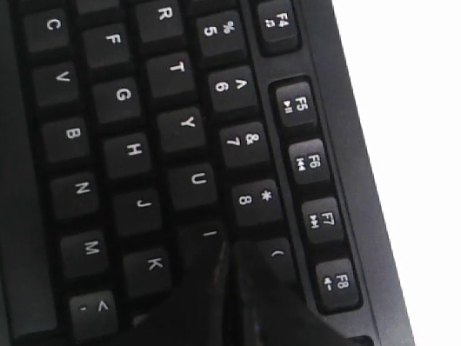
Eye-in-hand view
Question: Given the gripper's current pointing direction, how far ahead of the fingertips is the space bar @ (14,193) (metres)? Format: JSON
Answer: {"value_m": 0.030}

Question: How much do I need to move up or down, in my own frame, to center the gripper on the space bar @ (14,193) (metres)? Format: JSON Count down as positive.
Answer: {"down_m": -0.018}

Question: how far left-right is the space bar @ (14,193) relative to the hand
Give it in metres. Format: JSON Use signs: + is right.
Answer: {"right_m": -0.070}

